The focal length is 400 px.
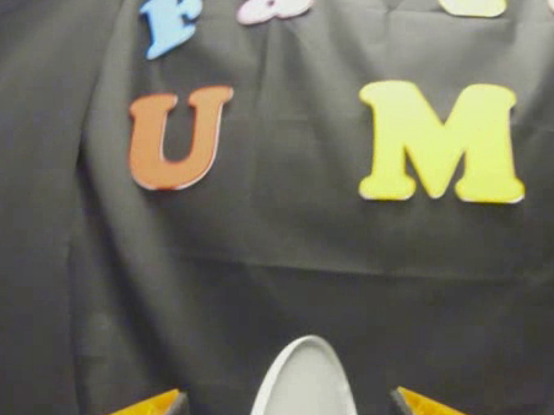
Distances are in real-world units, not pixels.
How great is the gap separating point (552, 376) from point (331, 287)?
0.656 meters

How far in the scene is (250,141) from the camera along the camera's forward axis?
1052 mm

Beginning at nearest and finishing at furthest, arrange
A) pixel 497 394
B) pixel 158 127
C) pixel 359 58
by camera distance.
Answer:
pixel 497 394, pixel 359 58, pixel 158 127

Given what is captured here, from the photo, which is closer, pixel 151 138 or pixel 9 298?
pixel 9 298

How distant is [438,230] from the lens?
869 millimetres

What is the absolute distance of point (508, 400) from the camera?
2.504 feet

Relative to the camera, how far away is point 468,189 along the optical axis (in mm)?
845

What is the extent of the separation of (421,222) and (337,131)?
328mm

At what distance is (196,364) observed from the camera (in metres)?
1.051

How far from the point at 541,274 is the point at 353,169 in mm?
550

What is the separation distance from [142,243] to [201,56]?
670 mm

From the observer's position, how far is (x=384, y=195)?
0.913 meters

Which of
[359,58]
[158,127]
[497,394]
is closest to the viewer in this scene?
[497,394]

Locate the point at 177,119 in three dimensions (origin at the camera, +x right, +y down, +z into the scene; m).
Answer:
(-0.296, -0.303, 1.120)

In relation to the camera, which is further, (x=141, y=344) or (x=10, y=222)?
(x=141, y=344)

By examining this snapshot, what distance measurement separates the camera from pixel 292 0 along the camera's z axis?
105.1 cm

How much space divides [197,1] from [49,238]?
956 mm

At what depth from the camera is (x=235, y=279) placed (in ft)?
3.417

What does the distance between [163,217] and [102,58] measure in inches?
24.78

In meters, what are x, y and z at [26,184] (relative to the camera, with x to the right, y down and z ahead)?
(-0.657, -0.086, 0.881)

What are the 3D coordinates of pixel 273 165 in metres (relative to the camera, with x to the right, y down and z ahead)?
(-0.009, -0.126, 1.031)

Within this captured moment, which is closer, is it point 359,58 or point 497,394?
point 497,394

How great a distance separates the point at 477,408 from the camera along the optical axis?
79.2 cm
